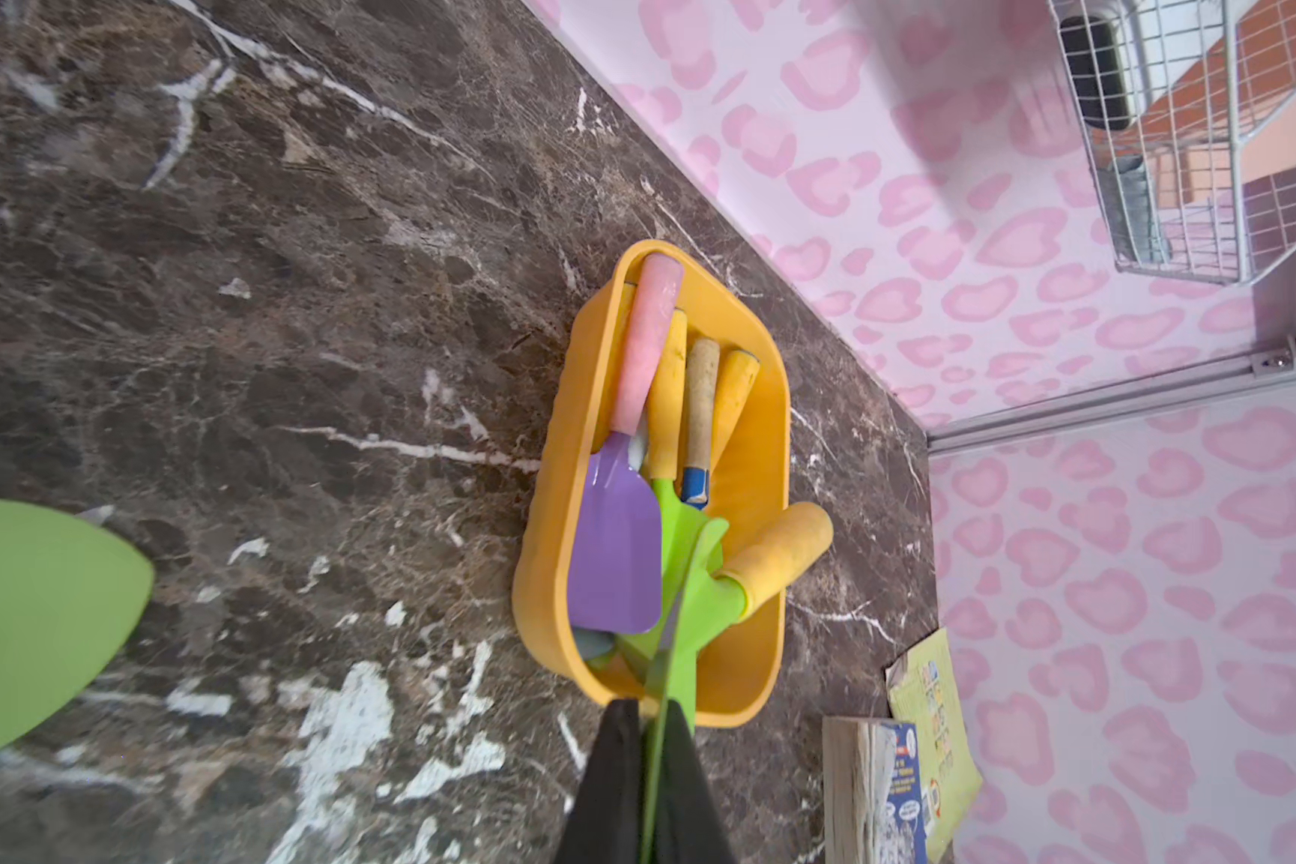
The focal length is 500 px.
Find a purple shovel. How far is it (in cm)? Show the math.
Pixel: (612, 593)
Endpoints: (612, 632), (635, 291)
Size in pixels = √((635 − 612)² + (632 − 291)²) = 342 px
True size ≈ 17.8 cm
Distance = focal length × true size / size in pixels = 500 × 17.8 / 342 = 26.0 cm
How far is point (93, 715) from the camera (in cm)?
16.4
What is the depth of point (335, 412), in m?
0.228
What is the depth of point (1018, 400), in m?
0.700
